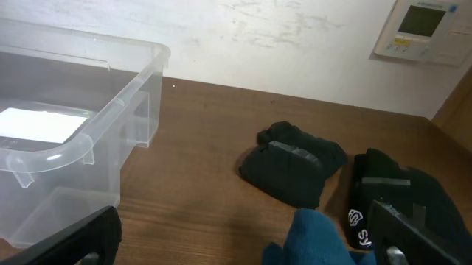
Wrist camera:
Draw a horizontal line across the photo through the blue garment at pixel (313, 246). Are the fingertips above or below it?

In the photo, the fingertips are above the blue garment at pixel (313, 246).

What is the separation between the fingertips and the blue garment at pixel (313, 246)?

Distance is 0.090 m.

